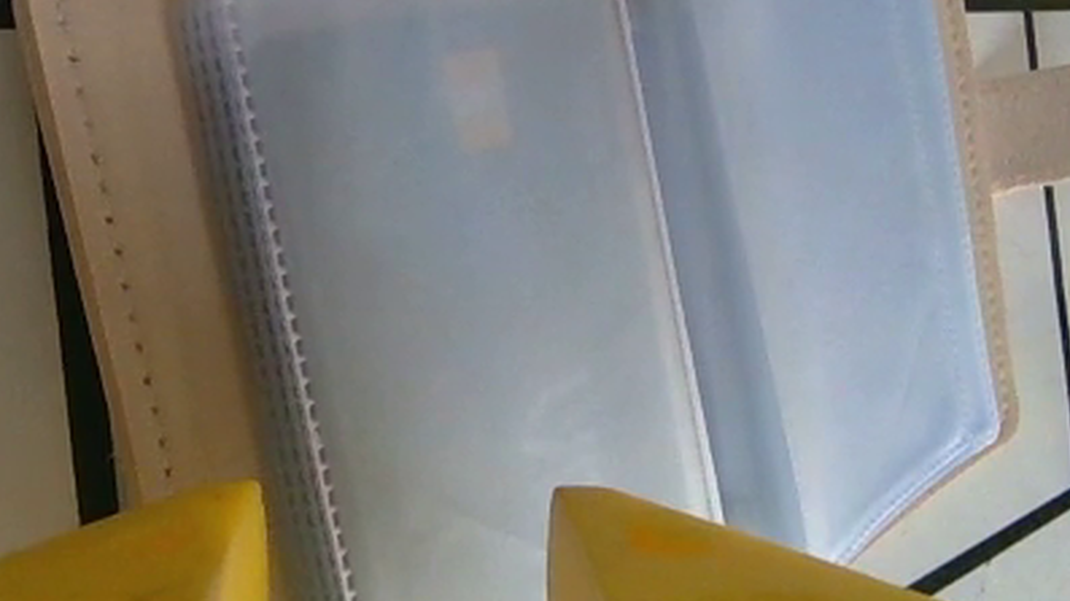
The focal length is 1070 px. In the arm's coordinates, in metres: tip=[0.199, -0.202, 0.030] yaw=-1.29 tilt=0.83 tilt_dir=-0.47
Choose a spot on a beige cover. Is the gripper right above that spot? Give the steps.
Beige cover: pixel (98, 6)
Where the gripper would land: (334, 514)
Error right in the picture ≈ -0.024 m
Error up in the picture ≈ 0.046 m
Picture right, in the arm's axes = (cos(yaw), sin(yaw)) = (cos(-1.29), sin(-1.29)) = (0.277, -0.961)
Picture up, in the arm's axes = (-sin(yaw), cos(yaw)) = (0.961, 0.277)
Move = error right * picture right + error up * picture up = -0.024 * (0.277, -0.961) + 0.046 * (0.961, 0.277) = (0.038, 0.036) m
New position = tip + move = (0.199, -0.202) + (0.038, 0.036) = (0.237, -0.166) m
Length of the move = sqrt(0.038^2 + 0.036^2) = 0.052 m
Lined up (within 0.02 m)? 0.052 >= 0.02, so no
